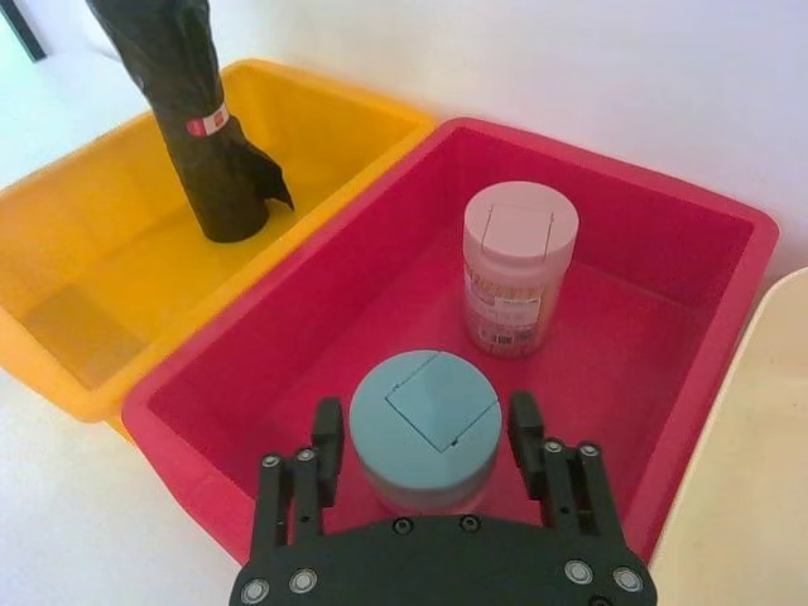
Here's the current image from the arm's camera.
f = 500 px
Tip to tip, the pink-lidded jar located at (x=516, y=267) measures about 3 in.
A grasp on the pink-lidded jar located at (x=516, y=267) requires a jaw opening of about 2 in.
In this image, the depth of the blue-lidded jar located at (x=422, y=428) is roughly 6 in.
The physical width of the blue-lidded jar located at (x=422, y=428) comes out to 2 in.
From the look of it, the garbage bag is 10 in from the camera.
Measured from the camera, the red bin is 10 in away.
